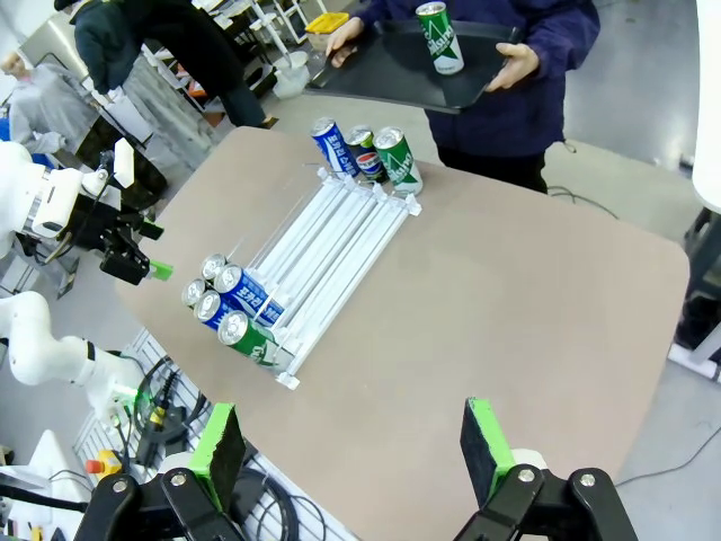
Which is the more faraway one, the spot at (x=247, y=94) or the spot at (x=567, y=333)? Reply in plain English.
Checking the spot at (x=247, y=94) against the spot at (x=567, y=333), the farther from the camera turns out to be the spot at (x=247, y=94).
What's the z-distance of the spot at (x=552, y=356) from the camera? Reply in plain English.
From the lens, the spot at (x=552, y=356) is about 50.8 centimetres away.
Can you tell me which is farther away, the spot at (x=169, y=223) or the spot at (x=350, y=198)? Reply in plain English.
Comparing the spot at (x=350, y=198) and the spot at (x=169, y=223), the more distant object is the spot at (x=169, y=223).
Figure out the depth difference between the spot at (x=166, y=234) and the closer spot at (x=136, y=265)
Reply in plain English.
Seen from the camera, the spot at (x=166, y=234) lies further off than the spot at (x=136, y=265) by about 54.2 centimetres.
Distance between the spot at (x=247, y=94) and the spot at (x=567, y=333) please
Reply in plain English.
The vector from the spot at (x=247, y=94) to the spot at (x=567, y=333) has a length of 245.5 centimetres.
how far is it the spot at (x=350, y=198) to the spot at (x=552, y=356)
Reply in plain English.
Going straight from the spot at (x=350, y=198) to the spot at (x=552, y=356) covers 47.1 centimetres.
